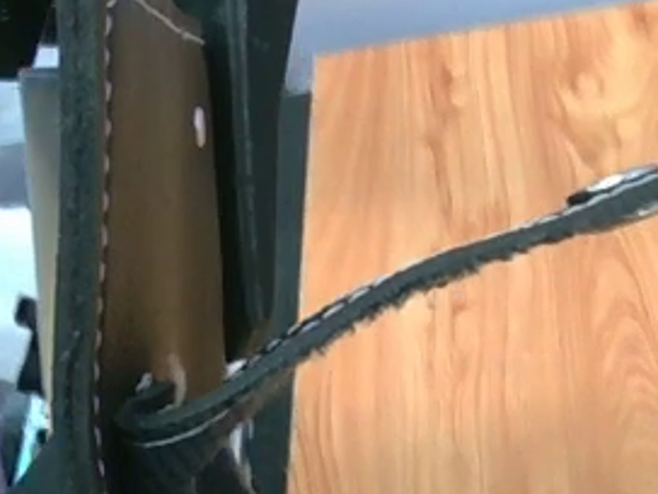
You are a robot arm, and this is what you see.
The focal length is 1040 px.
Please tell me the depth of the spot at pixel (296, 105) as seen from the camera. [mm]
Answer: around 704 millimeters
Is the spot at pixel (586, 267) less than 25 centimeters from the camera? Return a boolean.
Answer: false
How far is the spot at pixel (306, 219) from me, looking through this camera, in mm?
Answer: around 625 millimeters
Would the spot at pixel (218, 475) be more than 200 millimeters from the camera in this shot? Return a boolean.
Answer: false
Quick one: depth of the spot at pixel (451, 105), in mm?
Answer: around 655 millimeters
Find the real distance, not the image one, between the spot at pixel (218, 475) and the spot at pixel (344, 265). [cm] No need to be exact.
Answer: around 49 centimeters
